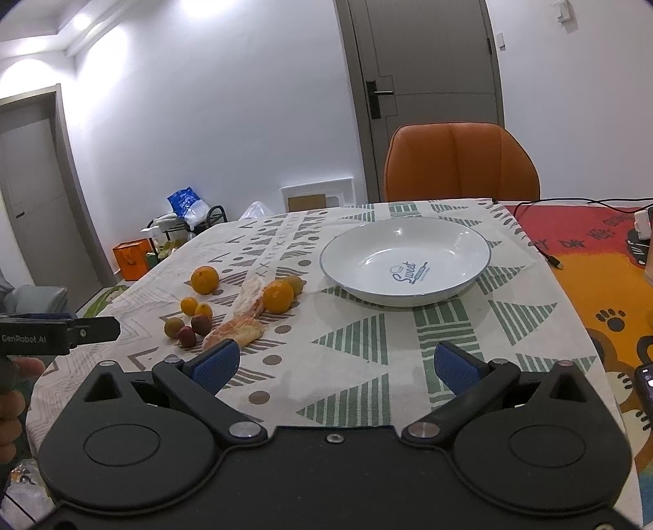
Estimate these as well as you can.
**Question:** How far is the spot at (194,33) from me, looking through this camera?
A. 1.45 metres
B. 0.69 metres
C. 3.05 metres
**Answer:** A

**Question:** At what distance from the camera does the spot at (94,134) appear?
A. 1.87 metres
B. 1.30 metres
C. 0.91 metres
**Answer:** A

**Question:** Camera-to-spot at (278,147) range?
A. 1.82 metres
B. 2.93 metres
**Answer:** A

